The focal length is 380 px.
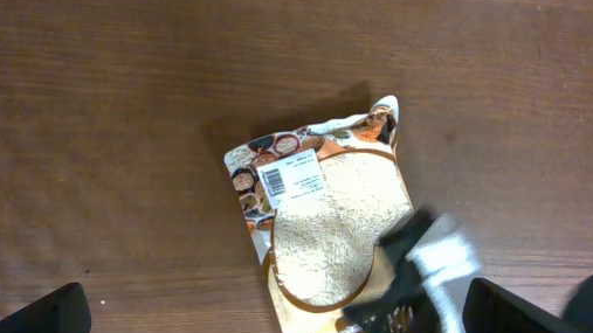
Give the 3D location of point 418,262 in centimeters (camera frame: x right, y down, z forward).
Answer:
(6.5, 5.2, 20.6)

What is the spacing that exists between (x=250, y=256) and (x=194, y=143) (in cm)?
10.9

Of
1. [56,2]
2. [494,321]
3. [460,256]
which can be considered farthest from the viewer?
[56,2]

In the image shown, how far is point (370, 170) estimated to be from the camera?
0.332 meters

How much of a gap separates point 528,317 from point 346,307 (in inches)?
10.13

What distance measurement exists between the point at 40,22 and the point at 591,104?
1.664 ft

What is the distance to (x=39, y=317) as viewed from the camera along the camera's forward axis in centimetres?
7.3

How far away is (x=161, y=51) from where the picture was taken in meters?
0.304

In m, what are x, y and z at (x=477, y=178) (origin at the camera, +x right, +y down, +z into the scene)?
(0.172, 0.011, 0.368)

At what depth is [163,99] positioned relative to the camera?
0.306 meters

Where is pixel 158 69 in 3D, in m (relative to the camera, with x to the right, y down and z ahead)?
(-0.113, -0.079, 0.305)

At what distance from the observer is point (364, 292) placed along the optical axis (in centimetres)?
33.0

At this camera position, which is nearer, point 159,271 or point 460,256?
point 460,256

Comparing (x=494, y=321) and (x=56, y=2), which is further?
(x=56, y=2)

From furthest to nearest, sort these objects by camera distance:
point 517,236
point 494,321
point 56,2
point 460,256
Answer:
1. point 517,236
2. point 56,2
3. point 460,256
4. point 494,321

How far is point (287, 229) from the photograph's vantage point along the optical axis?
31.7 cm

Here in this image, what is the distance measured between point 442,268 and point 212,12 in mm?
257

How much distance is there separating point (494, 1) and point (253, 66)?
0.236 meters

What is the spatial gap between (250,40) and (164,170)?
0.130 meters

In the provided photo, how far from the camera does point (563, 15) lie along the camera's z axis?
37.7cm

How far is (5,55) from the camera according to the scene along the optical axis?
0.281 m

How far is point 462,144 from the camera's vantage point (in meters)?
0.363

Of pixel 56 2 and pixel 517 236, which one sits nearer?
pixel 56 2
